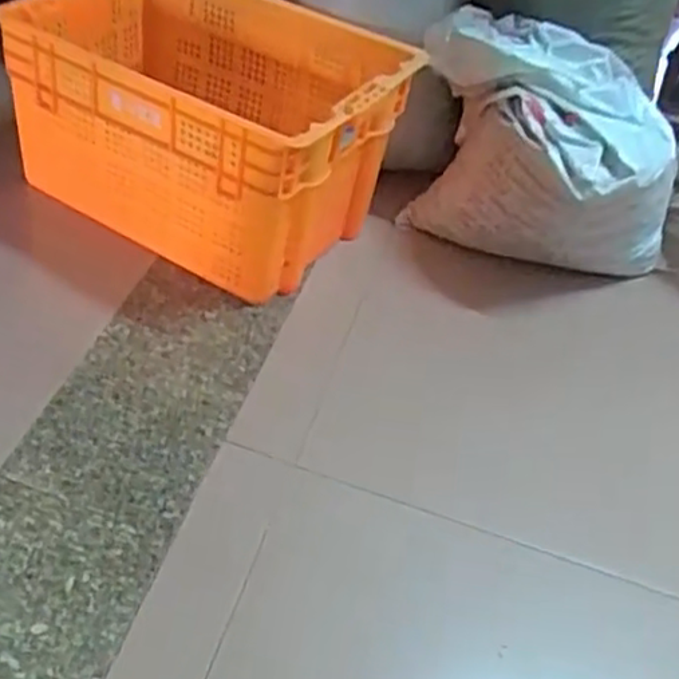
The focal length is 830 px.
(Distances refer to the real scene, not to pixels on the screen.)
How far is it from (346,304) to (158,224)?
434mm

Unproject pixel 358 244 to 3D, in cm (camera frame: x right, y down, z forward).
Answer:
(3.2, -18.1, 161.8)

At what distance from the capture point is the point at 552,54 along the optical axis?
4.940ft

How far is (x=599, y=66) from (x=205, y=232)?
2.562 ft

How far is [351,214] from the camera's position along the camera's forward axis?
1531 millimetres

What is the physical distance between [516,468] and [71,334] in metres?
0.95

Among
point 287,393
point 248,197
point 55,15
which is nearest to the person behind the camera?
point 248,197

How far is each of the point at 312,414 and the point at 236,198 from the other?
635 mm

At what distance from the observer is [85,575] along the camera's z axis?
95.6 centimetres

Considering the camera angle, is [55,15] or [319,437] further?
[319,437]

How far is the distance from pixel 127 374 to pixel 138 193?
32.4cm

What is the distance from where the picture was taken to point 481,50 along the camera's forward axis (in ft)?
4.90

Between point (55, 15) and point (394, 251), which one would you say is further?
point (394, 251)

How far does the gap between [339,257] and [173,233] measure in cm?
35.7

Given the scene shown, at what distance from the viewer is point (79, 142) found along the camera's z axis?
1359mm

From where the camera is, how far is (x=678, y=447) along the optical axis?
166.7cm

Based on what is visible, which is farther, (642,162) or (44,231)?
(44,231)

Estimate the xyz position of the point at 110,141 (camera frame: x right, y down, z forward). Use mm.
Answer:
(-372, -322, 1327)

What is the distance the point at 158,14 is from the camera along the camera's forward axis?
5.421ft

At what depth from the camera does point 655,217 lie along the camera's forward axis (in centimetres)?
147.0

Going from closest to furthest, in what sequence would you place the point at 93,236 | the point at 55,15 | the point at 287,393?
the point at 55,15 → the point at 93,236 → the point at 287,393

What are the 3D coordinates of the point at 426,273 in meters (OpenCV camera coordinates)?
(0.159, -0.123, 1.604)

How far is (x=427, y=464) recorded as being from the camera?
5.757 feet
